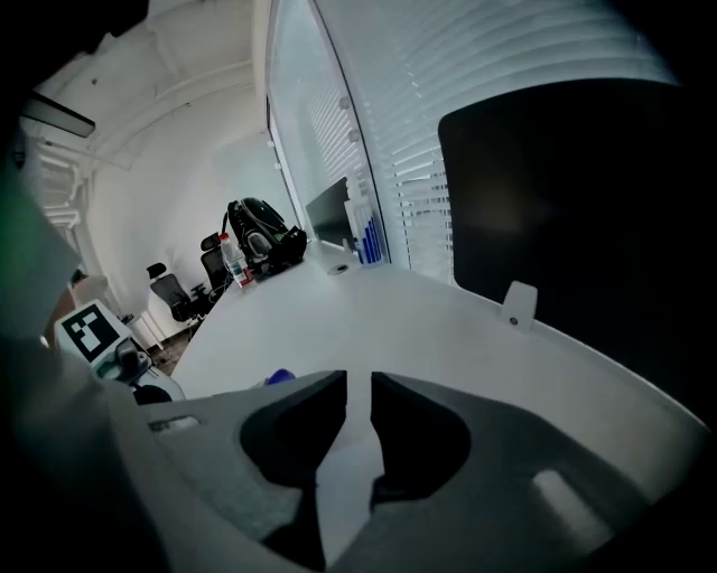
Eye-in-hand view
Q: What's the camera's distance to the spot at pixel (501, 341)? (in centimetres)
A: 15.7
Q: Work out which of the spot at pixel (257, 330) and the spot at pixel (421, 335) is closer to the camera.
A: spot at pixel (421, 335)
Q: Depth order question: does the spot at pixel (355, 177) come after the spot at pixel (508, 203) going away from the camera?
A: yes
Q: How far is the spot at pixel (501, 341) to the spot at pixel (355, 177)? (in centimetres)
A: 41.5
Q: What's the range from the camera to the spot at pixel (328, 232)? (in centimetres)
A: 77.3
